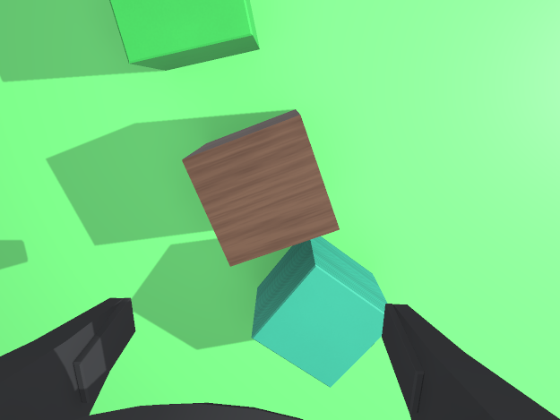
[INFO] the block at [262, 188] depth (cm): 17.0
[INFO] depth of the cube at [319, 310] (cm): 19.2
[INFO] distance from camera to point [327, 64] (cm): 20.7
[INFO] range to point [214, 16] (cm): 15.0
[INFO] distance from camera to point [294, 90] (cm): 21.1
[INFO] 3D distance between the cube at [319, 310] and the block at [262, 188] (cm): 7.2
